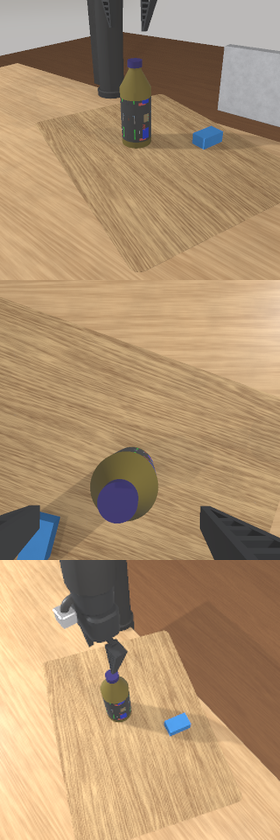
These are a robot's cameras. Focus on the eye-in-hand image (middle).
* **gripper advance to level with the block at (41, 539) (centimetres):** 22
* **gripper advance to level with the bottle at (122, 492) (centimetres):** 6
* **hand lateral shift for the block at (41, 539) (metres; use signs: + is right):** -0.13
